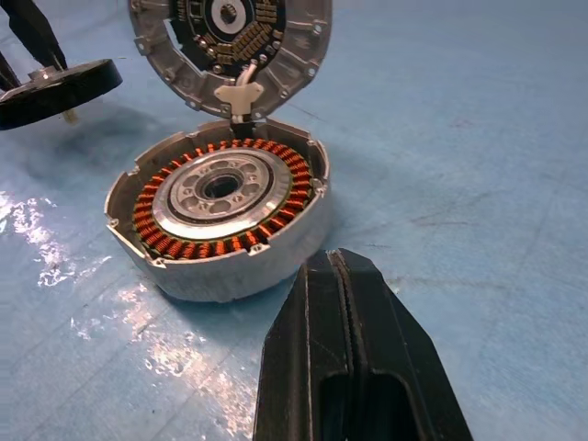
(1) Which is the more distant of the motor housing at (220, 215) and the lid at (231, 42)? Use a full sentence.
Solution: Comparing how far the motor housing at (220, 215) and the lid at (231, 42) are from the camera, the farther is the lid.
(2) Which is the more distant of point (49, 27) and point (160, 289)? Use a full sentence.
Solution: Comparing how far point (49, 27) and point (160, 289) are from the camera, the farther is point (49, 27).
(3) Which is the more distant of point (525, 414) and point (531, 208)? Use a full sentence.
Solution: Comparing how far point (525, 414) and point (531, 208) are from the camera, the farther is point (531, 208).
(4) Which is the more distant of point (405, 135) and point (252, 183)? Use a full sentence.
Solution: Comparing how far point (405, 135) and point (252, 183) are from the camera, the farther is point (405, 135).
(5) What is the distance between the camera and point (541, 254)? A rough figure will do. Tell me briefly.
Solution: The camera sees point (541, 254) at a depth of 0.15 m.
(6) Please determine how far apart point (405, 135) and the lid at (231, 42) are. A rough figure will do. Tell me briefly.
Solution: Point (405, 135) and the lid at (231, 42) are 0.11 m apart.
(7) How far off is the motor housing at (220, 215) from point (525, 414)? A rough figure will do. Use a full sentence.
Solution: Taking depth into account, point (525, 414) and the motor housing at (220, 215) are 0.12 m apart.
